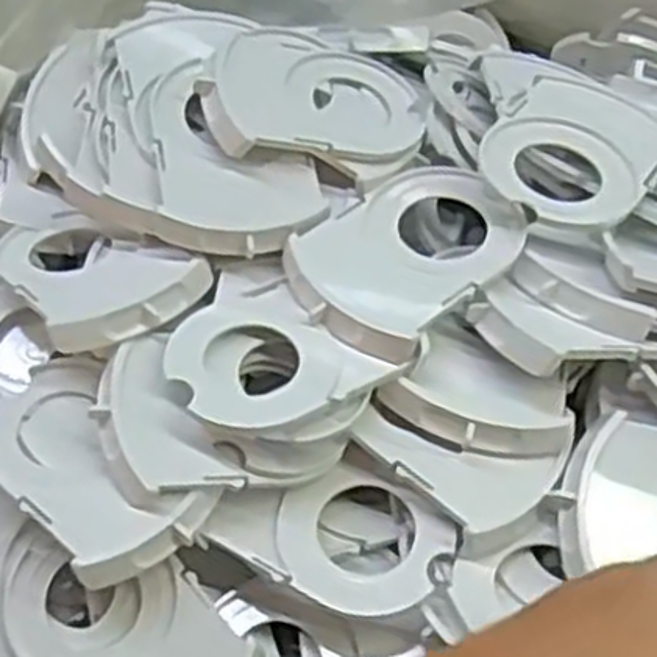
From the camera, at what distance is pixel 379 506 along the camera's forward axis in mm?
344

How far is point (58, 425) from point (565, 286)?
0.168 metres

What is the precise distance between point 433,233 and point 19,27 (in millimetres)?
182

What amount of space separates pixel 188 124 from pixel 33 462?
0.129m

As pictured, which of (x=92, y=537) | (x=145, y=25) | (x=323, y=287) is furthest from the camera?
(x=145, y=25)

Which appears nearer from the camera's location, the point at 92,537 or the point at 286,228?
the point at 92,537

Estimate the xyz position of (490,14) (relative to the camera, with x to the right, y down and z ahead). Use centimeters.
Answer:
(8.1, -15.7, 53.2)

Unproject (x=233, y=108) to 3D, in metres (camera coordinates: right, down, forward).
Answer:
(-0.032, -0.075, 0.358)

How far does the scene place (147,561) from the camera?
313mm

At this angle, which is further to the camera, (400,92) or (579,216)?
(400,92)

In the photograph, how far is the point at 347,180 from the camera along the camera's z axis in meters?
0.366

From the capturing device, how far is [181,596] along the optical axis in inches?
12.60

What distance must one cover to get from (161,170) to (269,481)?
111 mm

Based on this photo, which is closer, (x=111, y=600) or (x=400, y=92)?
(x=111, y=600)

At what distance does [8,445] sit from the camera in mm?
330

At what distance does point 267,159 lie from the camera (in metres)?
0.364

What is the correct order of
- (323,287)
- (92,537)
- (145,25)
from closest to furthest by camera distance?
(92,537), (323,287), (145,25)

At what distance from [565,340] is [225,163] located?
0.128m

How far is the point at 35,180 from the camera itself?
0.397 metres

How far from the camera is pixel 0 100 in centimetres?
40.2

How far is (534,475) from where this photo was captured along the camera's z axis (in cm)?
33.3

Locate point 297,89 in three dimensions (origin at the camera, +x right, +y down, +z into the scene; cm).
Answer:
(-1.1, -8.6, 37.9)
